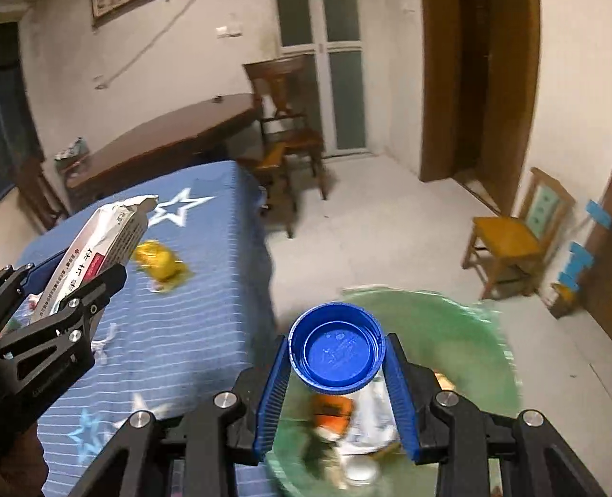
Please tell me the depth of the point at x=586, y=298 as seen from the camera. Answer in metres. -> 0.85 metres
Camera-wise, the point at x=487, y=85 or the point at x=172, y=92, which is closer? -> the point at x=487, y=85
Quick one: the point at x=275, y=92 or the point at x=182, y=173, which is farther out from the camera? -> the point at x=275, y=92
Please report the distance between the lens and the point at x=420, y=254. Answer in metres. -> 1.35 metres
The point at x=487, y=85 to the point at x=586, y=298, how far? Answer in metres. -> 1.53 metres
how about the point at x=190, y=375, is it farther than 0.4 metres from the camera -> no
